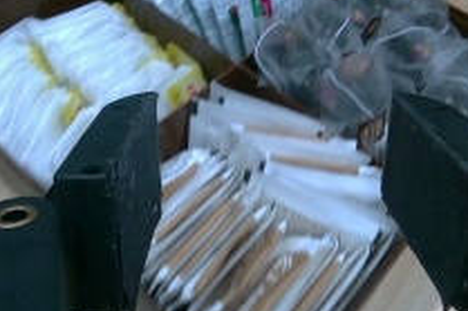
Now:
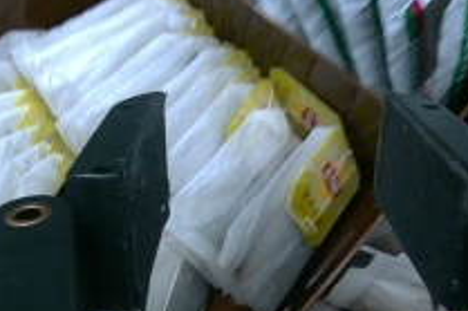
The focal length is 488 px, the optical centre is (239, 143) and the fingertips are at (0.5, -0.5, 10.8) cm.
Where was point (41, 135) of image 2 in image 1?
[41, 65]
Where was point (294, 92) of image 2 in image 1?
[179, 55]
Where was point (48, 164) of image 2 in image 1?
[43, 77]
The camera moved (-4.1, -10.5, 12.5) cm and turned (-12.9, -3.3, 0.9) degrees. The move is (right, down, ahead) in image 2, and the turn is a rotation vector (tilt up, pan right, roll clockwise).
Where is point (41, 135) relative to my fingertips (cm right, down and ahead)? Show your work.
Same point in image 1: (41, 65)
Lens distortion: small
With the camera's turn undone = (41, 65) rotated by (12.9, 3.3, -0.9) degrees = (60, -48)
Parallax in y = -48 − 135 = -183 px
Pixels from centre = -48 − 143 = -191 px
Depth = (focal length × move down − pixels from centre × move ahead) / parallax = (488 × (-10.5) − (-191) × 12.5) / (-183) = (-5124 − (-2387.5)) / (-183) = -2736.5 / (-183) = 15.0 cm
Right of the camera = (x − centre x) × depth / focal length = (41 − 239) × 15.0 / 488 = -6.1 cm
Down from the camera = (y − centre y) × depth / focal length = (135 − 143) × 15.0 / 488 = -0.2 cm
From the fingertips = (right, down, depth) − fingertips = (-6.1, -0.2, 15.0) − (0.5, -0.5, 10.8) = (-6.6, 0.3, 4.2) cm
If I closed now, would that point be between the fingertips? no
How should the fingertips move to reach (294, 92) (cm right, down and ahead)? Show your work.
Same point in image 1: (179, 55)
Lens distortion: small
With the camera's turn undone = (179, 55) rotated by (12.9, 3.3, -0.9) degrees = (202, -64)
Parallax in y = -64 − 92 = -156 px
Pixels from centre = -64 − 143 = -207 px
Depth = (focal length × move down − pixels from centre × move ahead) / parallax = (488 × (-10.5) − (-207) × 12.5) / (-156) = (-5124 − (-2587.5)) / (-156) = -2536.5 / (-156) = 16.3 cm
Right of the camera = (x − centre x) × depth / focal length = (294 − 239) × 16.3 / 488 = 1.8 cm
Down from the camera = (y − centre y) × depth / focal length = (92 − 143) × 16.3 / 488 = -1.7 cm
From the fingertips = (right, down, depth) − fingertips = (1.8, -1.7, 16.3) − (0.5, -0.5, 10.8) = (1.3, -1.2, 5.5) cm
If I closed now, would that point be between the fingertips? no
